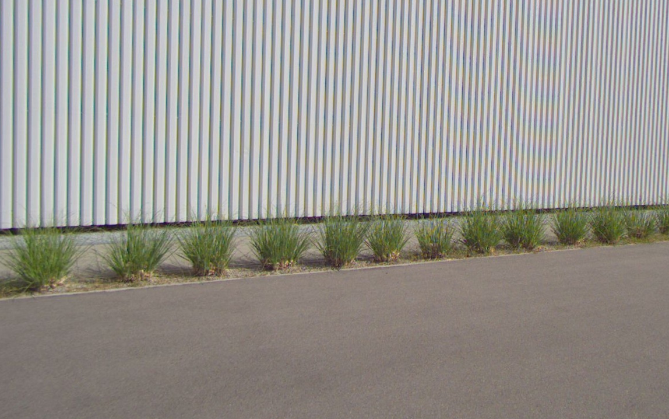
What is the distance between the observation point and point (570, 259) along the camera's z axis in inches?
284

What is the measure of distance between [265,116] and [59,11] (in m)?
2.93

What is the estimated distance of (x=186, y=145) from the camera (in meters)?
8.17

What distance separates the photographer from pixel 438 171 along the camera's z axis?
10063 mm

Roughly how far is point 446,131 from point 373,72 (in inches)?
69.3

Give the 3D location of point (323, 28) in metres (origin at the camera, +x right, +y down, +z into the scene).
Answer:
(-0.18, -2.72, 8.82)

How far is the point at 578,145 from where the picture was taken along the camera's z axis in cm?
1156

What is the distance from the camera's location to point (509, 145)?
10.7 meters

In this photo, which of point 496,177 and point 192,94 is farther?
point 496,177

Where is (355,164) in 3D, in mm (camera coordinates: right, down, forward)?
(352, -718, 9380)

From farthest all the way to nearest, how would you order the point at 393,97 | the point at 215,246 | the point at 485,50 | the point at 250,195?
the point at 485,50, the point at 393,97, the point at 250,195, the point at 215,246

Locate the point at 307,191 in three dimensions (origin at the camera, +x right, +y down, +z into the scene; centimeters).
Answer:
(-41, -27, 903)

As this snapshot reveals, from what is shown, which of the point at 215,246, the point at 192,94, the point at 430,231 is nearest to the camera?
the point at 215,246

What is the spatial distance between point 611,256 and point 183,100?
619 centimetres

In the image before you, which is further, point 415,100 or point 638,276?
point 415,100

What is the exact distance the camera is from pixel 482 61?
1021cm

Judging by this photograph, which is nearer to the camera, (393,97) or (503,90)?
(393,97)

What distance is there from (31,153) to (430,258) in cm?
511

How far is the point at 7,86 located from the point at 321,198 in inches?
175

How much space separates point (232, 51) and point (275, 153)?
61.5 inches

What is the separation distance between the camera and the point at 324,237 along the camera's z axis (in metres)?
6.70

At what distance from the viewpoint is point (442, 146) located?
33.0 ft

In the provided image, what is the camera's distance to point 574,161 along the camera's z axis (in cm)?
1152
